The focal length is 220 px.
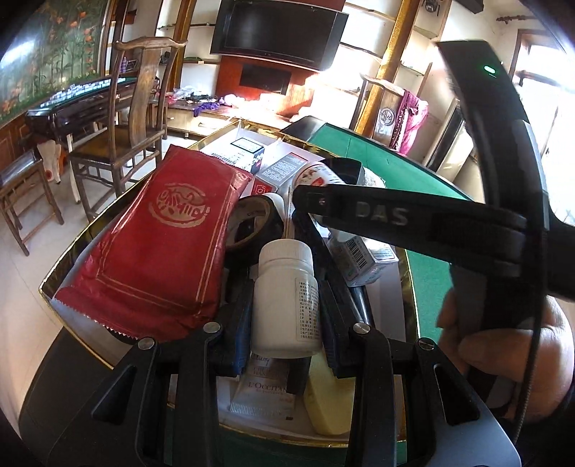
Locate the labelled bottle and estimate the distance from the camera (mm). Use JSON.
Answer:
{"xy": [316, 177], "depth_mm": 155}

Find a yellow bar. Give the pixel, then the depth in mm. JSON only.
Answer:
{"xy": [326, 402], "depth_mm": 96}

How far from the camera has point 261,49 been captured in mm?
1555

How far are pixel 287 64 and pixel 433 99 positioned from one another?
142.8cm

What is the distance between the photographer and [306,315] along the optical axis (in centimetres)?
9.1

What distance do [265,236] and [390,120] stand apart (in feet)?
4.014

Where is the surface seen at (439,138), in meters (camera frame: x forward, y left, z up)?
(1.513, -1.403, 0.881)

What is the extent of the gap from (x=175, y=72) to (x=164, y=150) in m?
1.103

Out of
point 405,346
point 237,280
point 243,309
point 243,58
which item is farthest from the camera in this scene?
point 243,58

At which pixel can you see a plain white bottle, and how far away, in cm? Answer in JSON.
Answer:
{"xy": [285, 298], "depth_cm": 9.4}

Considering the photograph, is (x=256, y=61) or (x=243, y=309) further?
(x=256, y=61)

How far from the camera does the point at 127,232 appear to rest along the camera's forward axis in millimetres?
95

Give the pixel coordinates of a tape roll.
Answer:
(252, 226)

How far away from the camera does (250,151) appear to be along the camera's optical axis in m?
0.237

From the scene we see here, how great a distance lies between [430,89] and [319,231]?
223.3cm

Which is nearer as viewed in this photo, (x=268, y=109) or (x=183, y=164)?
(x=183, y=164)

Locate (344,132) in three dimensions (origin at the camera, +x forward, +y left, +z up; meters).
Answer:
(0.611, -0.181, 0.313)

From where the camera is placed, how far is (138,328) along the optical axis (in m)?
0.076

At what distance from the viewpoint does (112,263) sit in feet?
0.273

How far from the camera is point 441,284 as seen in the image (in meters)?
0.232

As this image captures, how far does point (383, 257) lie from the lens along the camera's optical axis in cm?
15.6
